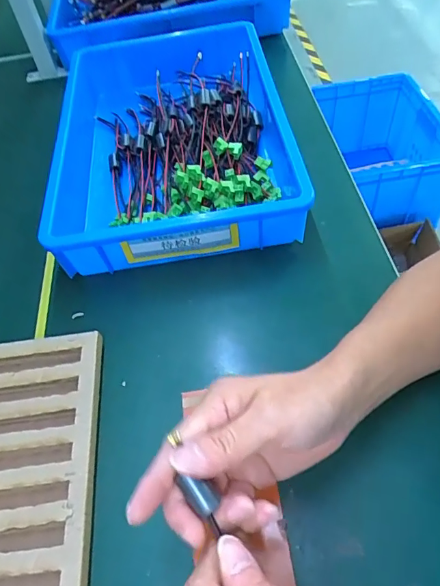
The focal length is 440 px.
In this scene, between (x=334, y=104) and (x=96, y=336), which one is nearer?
(x=96, y=336)

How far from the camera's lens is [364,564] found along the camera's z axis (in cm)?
33.1

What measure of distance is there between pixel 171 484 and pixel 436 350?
246mm

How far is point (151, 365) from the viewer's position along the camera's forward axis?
444 millimetres

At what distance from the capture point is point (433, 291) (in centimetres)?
36.0

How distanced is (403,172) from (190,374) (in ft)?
2.516

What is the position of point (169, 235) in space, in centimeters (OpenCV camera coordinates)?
(-5.5, -6.2, 47.7)

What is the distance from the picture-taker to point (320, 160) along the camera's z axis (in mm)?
628

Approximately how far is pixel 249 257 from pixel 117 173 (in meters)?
0.239

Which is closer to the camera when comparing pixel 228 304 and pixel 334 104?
pixel 228 304

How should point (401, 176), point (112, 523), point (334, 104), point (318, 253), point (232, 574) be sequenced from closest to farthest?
point (232, 574) < point (112, 523) < point (318, 253) < point (401, 176) < point (334, 104)

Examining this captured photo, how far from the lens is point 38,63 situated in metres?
0.816

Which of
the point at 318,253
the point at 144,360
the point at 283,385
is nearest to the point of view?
the point at 283,385

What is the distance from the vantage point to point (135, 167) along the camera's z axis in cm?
60.0

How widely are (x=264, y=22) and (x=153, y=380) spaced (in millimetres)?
693

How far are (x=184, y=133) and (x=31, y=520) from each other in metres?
0.490

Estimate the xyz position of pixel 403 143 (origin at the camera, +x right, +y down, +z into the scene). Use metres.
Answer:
(0.528, -0.430, 1.260)

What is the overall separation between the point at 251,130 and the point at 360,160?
886 millimetres

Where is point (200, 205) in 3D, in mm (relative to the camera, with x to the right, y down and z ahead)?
(-23, -105, 522)

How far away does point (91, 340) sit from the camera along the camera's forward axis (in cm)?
44.1

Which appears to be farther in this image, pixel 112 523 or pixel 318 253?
pixel 318 253

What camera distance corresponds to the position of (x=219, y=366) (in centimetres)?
44.1

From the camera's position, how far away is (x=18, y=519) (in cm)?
35.1
